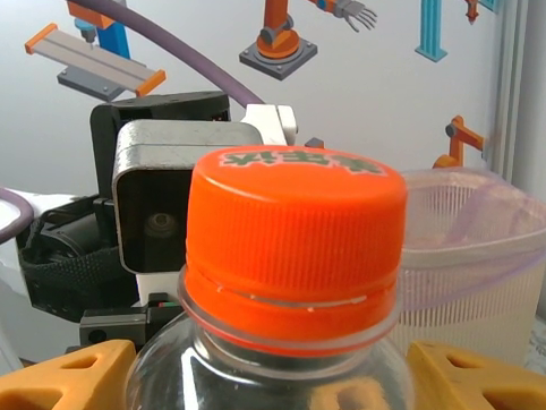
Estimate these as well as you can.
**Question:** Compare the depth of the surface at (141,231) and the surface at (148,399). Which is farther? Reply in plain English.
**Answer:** The surface at (141,231) sits farther back.

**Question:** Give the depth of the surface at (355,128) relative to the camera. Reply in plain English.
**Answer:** I'd estimate 76.4 cm.

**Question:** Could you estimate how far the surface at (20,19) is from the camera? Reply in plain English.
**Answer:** It's roughly 59.0 cm from the lens.

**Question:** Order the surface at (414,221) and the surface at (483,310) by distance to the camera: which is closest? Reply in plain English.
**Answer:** The surface at (483,310) sits closer.

